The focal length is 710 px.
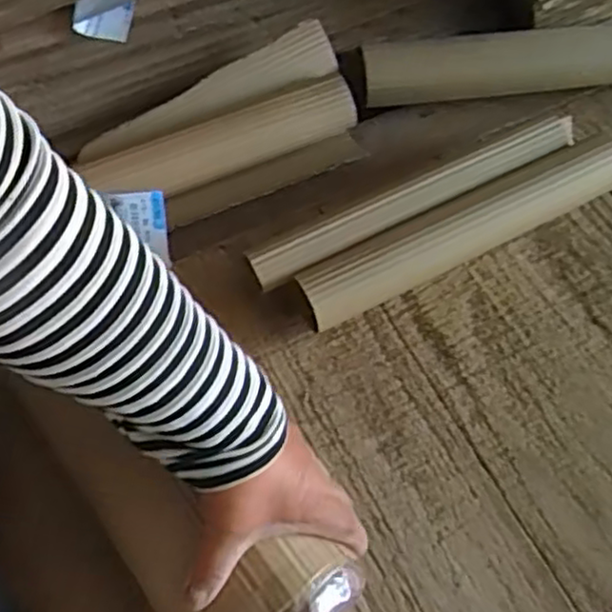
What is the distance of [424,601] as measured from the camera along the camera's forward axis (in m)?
0.534

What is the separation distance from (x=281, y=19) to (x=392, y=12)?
0.139m

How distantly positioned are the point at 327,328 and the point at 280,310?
52 millimetres

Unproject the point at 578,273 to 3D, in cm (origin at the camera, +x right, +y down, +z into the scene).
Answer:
(26.5, -3.1, 69.4)

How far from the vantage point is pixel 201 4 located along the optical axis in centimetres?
76.2

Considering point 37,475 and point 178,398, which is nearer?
point 178,398

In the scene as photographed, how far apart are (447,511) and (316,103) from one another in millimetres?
421

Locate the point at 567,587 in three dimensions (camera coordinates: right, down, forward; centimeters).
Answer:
(19.9, 21.5, 53.5)

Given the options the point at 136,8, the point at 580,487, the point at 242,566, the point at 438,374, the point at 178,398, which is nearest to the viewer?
the point at 178,398

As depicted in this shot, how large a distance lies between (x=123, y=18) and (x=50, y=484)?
1.528 feet

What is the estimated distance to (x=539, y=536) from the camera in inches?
21.95

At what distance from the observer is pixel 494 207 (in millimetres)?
681

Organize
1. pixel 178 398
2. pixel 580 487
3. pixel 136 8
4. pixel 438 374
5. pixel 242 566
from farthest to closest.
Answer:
pixel 136 8, pixel 438 374, pixel 580 487, pixel 242 566, pixel 178 398

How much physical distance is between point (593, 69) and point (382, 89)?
235 millimetres

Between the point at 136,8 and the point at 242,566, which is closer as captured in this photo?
the point at 242,566

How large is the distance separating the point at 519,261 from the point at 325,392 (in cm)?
23.8

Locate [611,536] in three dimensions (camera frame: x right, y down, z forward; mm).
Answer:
(241, 181, 554)

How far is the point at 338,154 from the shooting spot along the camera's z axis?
763 mm

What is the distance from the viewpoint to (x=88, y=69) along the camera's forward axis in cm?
75.0

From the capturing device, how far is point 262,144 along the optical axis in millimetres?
729

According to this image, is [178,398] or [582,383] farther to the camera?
[582,383]

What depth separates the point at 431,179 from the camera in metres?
0.686

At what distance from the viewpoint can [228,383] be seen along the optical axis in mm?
402
